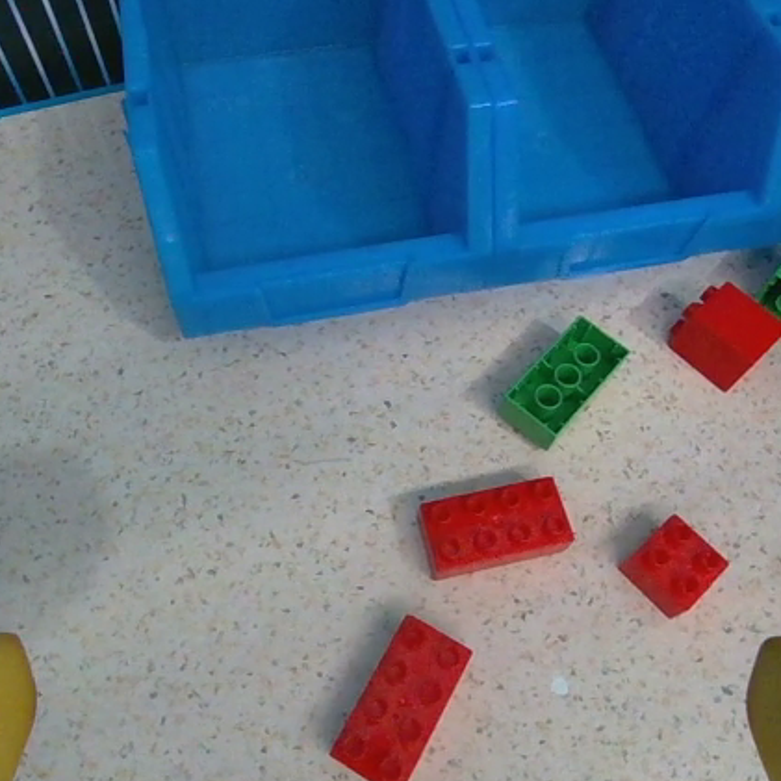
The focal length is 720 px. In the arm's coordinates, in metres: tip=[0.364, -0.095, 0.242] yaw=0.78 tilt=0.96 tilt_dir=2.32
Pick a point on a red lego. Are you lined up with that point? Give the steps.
Red lego: at (383, 741)
Where the gripper would land if it went straight down: (359, 755)
Gap right in the picture ~ 0.009 m
Gap up in the picture ~ 0.006 m
Picture right, in the arm's axes = (cos(yaw), sin(yaw)) = (cos(0.78), sin(0.78)) = (0.711, 0.703)
Picture up, in the arm's axes = (-sin(yaw), cos(yaw)) = (-0.703, 0.711)
Move = gap right * picture right + gap up * picture up = 0.009 * (0.711, 0.703) + 0.006 * (-0.703, 0.711) = (0.002, 0.011) m
New position = tip + move = (0.364, -0.095) + (0.002, 0.011) = (0.366, -0.084) m
Length of the move = sqrt(0.002**2 + 0.011**2) = 0.011 m
Lined up (within 0.02 m)? 0.011 < 0.02, so yes
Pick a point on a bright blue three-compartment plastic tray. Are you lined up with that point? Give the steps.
Bright blue three-compartment plastic tray: at (362, 138)
Where the gripper would land if it went straight down: (359, 755)
Gap right in the picture ~ -0.008 m
Gap up in the picture ~ 0.345 m
Picture right, in the arm's axes = (cos(yaw), sin(yaw)) = (cos(0.78), sin(0.78)) = (0.711, 0.703)
Picture up, in the arm's axes = (-sin(yaw), cos(yaw)) = (-0.703, 0.711)
Move = gap right * picture right + gap up * picture up = -0.008 * (0.711, 0.703) + 0.345 * (-0.703, 0.711) = (-0.248, 0.240) m
New position = tip + move = (0.364, -0.095) + (-0.248, 0.240) = (0.116, 0.145) m
Length of the move = sqrt((-0.248)**2 + 0.240**2) = 0.345 m
Lined up (within 0.02 m)? 0.345 >= 0.02, so no
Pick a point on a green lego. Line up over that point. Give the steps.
Green lego: at (564, 379)
Where the gripper would land if it went straight down: (359, 755)
Gap right in the picture ~ 0.098 m
Gap up in the picture ~ 0.173 m
Picture right, in the arm's axes = (cos(yaw), sin(yaw)) = (cos(0.78), sin(0.78)) = (0.711, 0.703)
Picture up, in the arm's axes = (-sin(yaw), cos(yaw)) = (-0.703, 0.711)
Move = gap right * picture right + gap up * picture up = 0.098 * (0.711, 0.703) + 0.173 * (-0.703, 0.711) = (-0.052, 0.192) m
New position = tip + move = (0.364, -0.095) + (-0.052, 0.192) = (0.312, 0.097) m
Length of the move = sqrt((-0.052)**2 + 0.192**2) = 0.199 m
Already lined up (within 0.02 m)? 0.199 >= 0.02, so no
